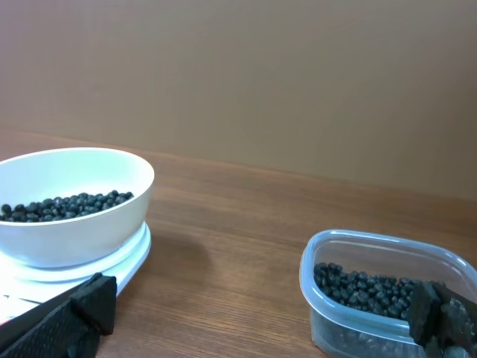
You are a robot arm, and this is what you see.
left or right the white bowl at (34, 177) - left
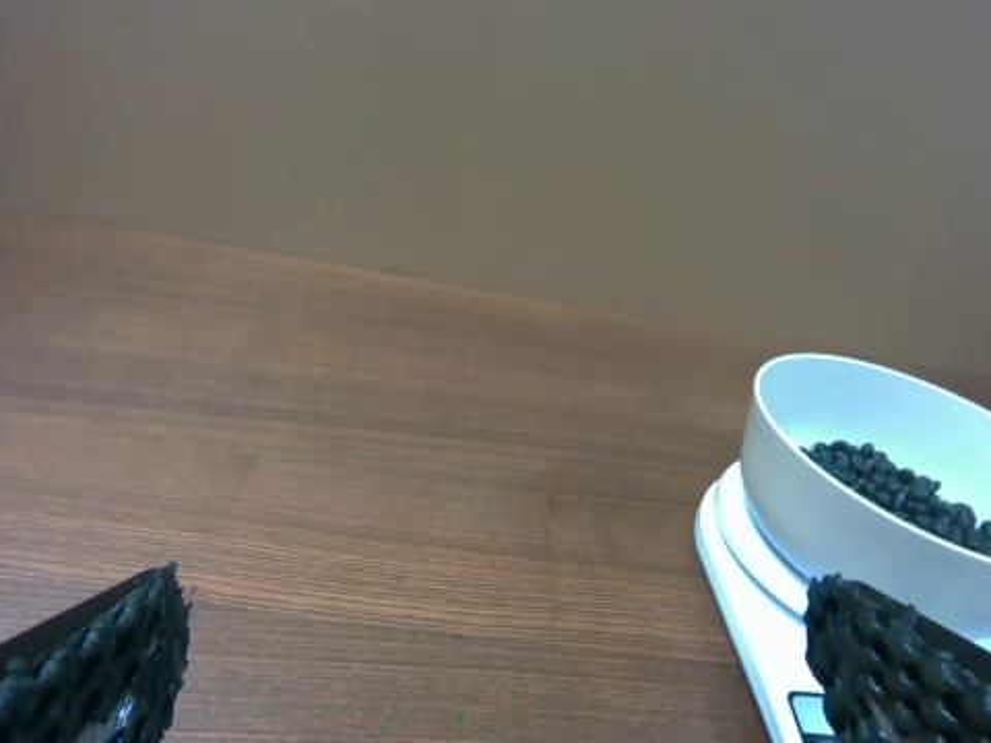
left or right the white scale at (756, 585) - right
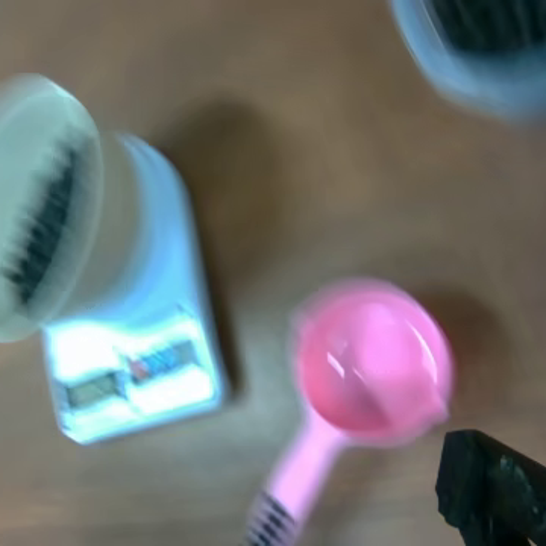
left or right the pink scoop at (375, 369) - right
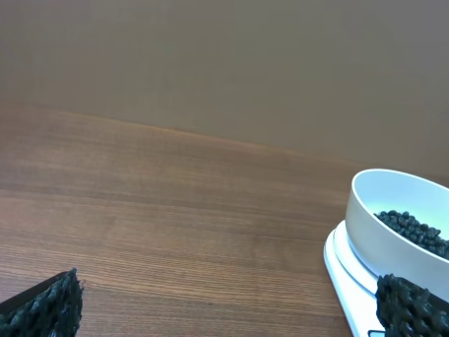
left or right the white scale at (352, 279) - right
